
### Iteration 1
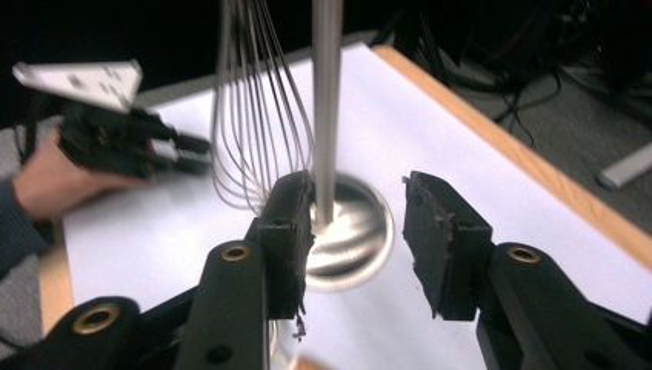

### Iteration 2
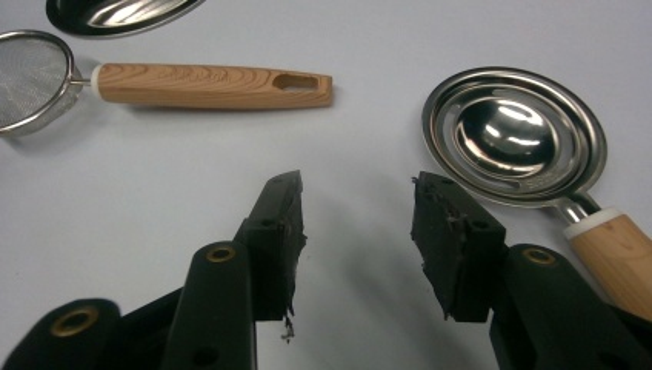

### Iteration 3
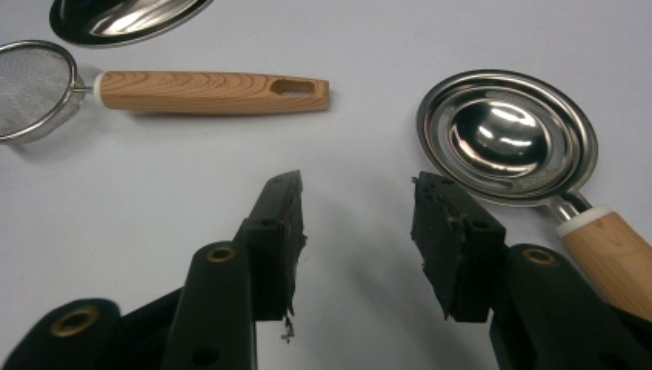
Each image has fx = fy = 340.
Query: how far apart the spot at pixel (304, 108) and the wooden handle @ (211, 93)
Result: Taking depth into account, the spot at pixel (304, 108) and the wooden handle @ (211, 93) are 0.05 meters apart.
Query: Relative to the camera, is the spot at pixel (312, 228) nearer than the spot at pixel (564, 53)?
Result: yes
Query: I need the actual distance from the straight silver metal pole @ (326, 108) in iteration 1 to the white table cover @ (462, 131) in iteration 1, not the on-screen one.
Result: The white table cover @ (462, 131) in iteration 1 lies at a distance from the straight silver metal pole @ (326, 108) in iteration 1 of about 0.30 meters.
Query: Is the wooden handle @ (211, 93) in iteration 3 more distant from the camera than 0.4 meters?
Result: no
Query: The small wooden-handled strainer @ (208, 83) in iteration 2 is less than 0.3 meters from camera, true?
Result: yes
